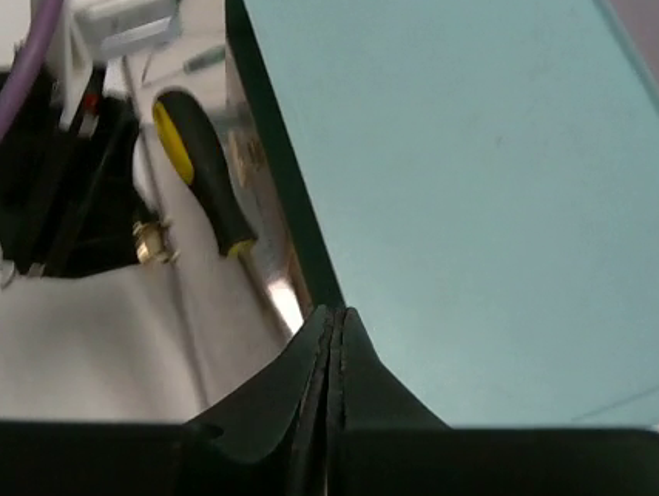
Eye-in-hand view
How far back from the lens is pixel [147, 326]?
49.4 cm.

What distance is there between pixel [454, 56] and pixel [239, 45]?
13.3 cm.

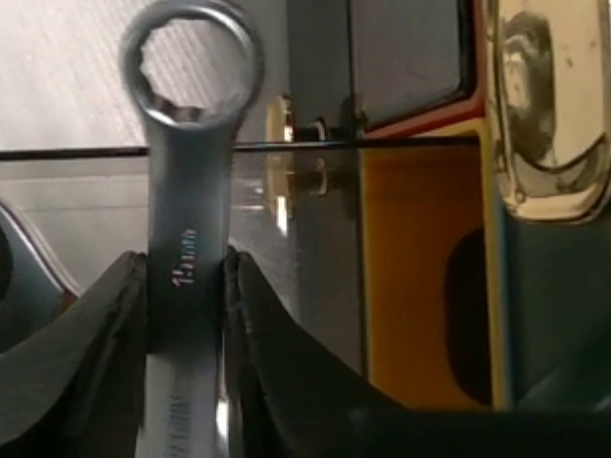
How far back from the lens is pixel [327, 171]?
23.3 cm.

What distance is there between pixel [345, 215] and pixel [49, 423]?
15.3 cm.

